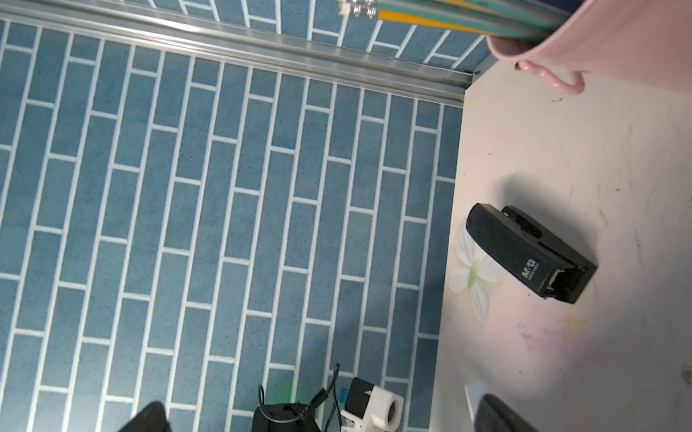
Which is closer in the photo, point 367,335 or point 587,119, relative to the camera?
point 587,119

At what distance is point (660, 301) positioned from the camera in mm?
185

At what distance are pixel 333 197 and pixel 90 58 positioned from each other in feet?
1.246

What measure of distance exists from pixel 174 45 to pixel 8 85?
0.226 m

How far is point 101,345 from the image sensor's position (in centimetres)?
37.2

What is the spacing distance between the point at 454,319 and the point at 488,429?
0.299 meters

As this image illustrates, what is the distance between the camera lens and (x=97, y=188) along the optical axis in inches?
15.31

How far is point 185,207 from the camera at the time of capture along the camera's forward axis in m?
0.409

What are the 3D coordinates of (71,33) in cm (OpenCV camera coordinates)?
(-37.7, -23.3, 40.2)

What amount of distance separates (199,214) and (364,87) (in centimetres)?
28.9

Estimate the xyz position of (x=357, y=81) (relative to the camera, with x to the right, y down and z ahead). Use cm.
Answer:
(1.4, -17.8, 46.2)

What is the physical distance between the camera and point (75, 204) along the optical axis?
38.1 centimetres

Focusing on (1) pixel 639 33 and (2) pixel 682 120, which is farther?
(2) pixel 682 120

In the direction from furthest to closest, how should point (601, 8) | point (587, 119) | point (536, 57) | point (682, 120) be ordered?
1. point (587, 119)
2. point (682, 120)
3. point (536, 57)
4. point (601, 8)

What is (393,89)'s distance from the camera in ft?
1.549

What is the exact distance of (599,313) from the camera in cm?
21.4

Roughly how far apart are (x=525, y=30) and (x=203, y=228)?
15.34 inches

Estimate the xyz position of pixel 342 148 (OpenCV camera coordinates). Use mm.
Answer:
(-7, -89, 459)

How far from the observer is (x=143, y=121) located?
16.09 inches

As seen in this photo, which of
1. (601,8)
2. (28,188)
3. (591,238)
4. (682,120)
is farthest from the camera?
(28,188)

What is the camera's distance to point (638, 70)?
0.451 ft

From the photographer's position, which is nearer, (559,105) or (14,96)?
(559,105)

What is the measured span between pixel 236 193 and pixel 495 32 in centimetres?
35.3
